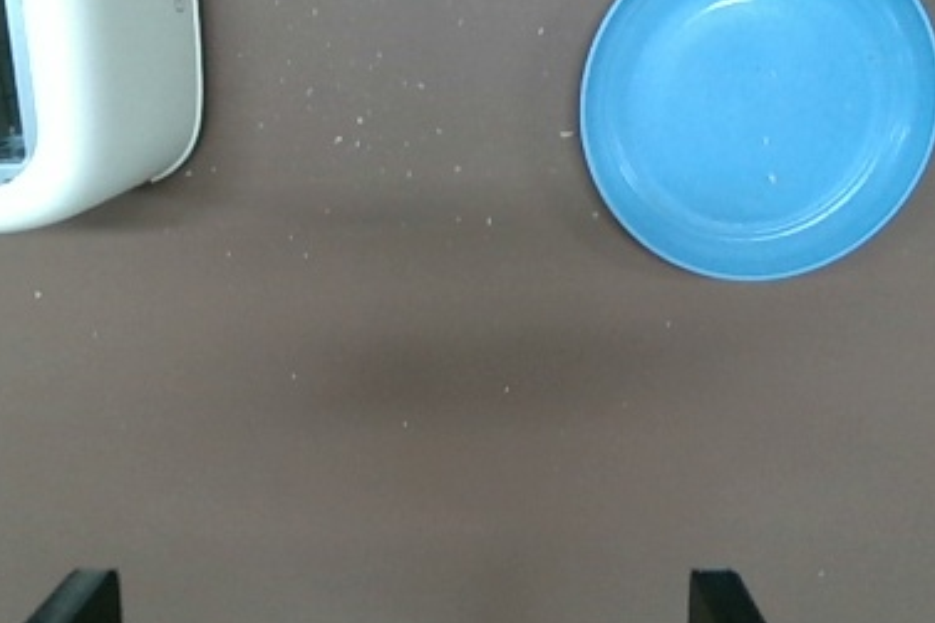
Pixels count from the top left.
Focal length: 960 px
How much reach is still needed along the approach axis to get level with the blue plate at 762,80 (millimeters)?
391 mm ahead.
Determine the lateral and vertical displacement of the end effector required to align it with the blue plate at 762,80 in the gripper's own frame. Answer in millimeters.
The gripper should go 175 mm to the right and 111 mm up.
